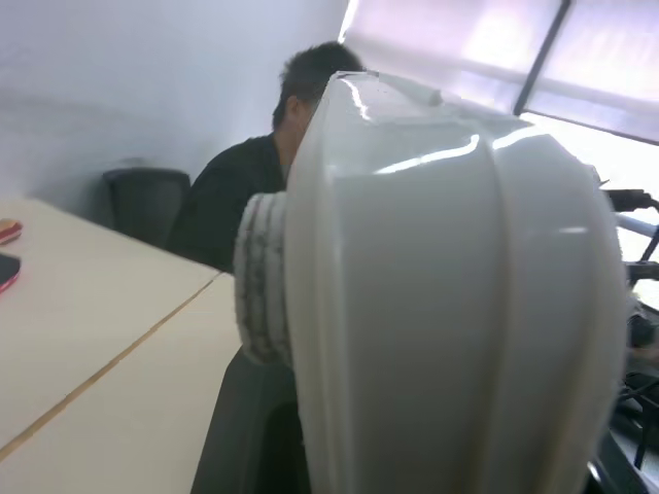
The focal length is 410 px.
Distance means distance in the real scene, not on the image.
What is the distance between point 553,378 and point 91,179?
3.127ft

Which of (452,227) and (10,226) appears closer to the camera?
(452,227)

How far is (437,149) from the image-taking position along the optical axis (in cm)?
6.1

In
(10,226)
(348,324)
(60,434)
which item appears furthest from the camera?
(10,226)

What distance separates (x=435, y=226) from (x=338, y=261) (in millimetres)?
14

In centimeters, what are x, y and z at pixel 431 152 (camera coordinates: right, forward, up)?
(1.5, 6.0, 1.4)

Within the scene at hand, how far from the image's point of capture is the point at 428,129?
6.6 centimetres

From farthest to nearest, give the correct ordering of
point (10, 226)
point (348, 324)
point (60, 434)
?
point (10, 226)
point (60, 434)
point (348, 324)

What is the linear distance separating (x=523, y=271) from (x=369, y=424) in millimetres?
29

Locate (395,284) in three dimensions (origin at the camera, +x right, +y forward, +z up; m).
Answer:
(0.008, 0.051, -0.005)

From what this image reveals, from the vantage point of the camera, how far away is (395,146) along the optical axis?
0.062 m

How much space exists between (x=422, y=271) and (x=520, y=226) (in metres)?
0.015

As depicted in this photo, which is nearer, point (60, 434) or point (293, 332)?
point (293, 332)

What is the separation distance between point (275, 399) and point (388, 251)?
0.102 ft

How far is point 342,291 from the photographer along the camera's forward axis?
0.166 ft

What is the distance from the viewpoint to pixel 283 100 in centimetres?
78.7

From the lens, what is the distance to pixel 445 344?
5.3 cm

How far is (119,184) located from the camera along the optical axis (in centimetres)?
78.1

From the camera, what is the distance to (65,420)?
1.003ft

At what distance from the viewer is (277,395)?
64 mm

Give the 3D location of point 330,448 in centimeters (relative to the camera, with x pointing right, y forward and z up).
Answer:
(0.0, 5.6, -2.8)

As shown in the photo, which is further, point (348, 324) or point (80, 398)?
point (80, 398)

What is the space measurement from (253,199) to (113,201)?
82.5 cm
